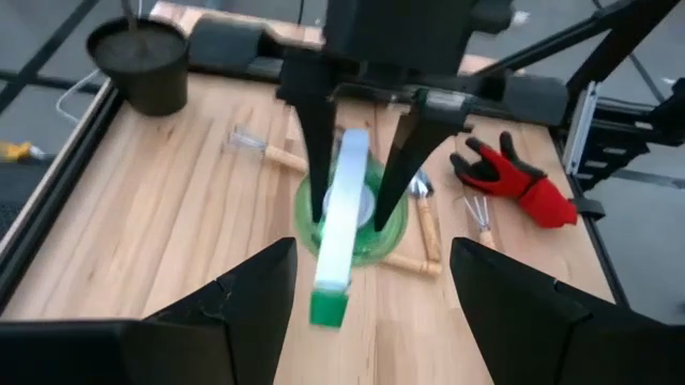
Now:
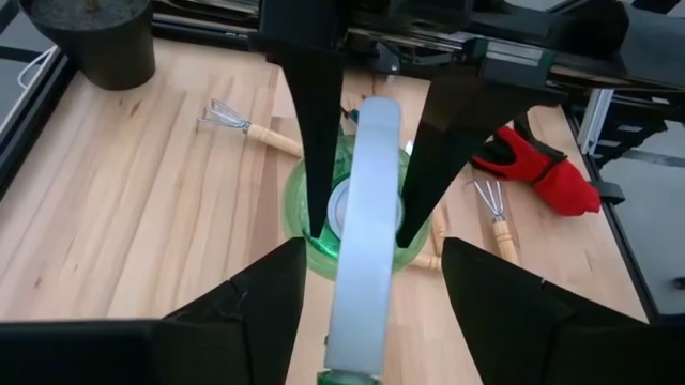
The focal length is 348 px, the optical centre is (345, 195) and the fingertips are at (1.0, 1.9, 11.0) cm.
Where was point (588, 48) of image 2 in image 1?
[492, 95]
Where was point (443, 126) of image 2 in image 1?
[401, 147]
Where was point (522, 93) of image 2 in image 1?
[446, 126]
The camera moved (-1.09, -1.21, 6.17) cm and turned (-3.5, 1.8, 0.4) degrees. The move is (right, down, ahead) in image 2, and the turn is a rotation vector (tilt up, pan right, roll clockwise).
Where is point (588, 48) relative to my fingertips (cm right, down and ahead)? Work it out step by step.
In image 1: (492, 95)
Lens distortion: small
With the camera's turn undone = (492, 95) rotated by (3.5, -1.8, -0.4) degrees = (481, 72)
Parallax in x = 481 - 588 = -107 px
Pixels from centre = 481 - 345 = 136 px
Depth = (focal length * move right - pixels from centre * move ahead) / parallax = (348 * (-1.09) - 136 * 6.17) / (-107) = (-379.32 - 839.12) / (-107) = -1218.44 / (-107) = 11.4 cm
Right of the camera ≈ 8.1 cm
Down from the camera ≈ -4.9 cm
Offset = (right, down, depth) - fingertips = (8.1, -4.9, 11.4) - (1.0, 1.9, 11.0) = (7.1, -6.8, 0.4) cm
Between the fingers? no
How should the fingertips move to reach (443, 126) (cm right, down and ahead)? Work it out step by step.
In image 1: (401, 147)
Lens distortion: small
With the camera's turn undone = (401, 147) rotated by (3.5, -1.8, -0.4) degrees = (390, 125)
Parallax in x = 390 - 443 = -53 px
Pixels from centre = 390 - 345 = 45 px
Depth = (focal length * move right - pixels from centre * move ahead) / parallax = (348 * (-1.09) - 45 * 6.17) / (-53) = (-379.32 - 277.65) / (-53) = -656.97 / (-53) = 12.4 cm
Right of the camera = (x - centre x) * depth / focal length = (443 - 345) * 12.4 / 348 = 3.5 cm
Down from the camera = (y - centre y) * depth / focal length = (126 - 195) * 12.4 / 348 = -2.5 cm
Offset = (right, down, depth) - fingertips = (3.5, -2.5, 12.4) - (1.0, 1.9, 11.0) = (2.5, -4.4, 1.4) cm
Between the fingers? no
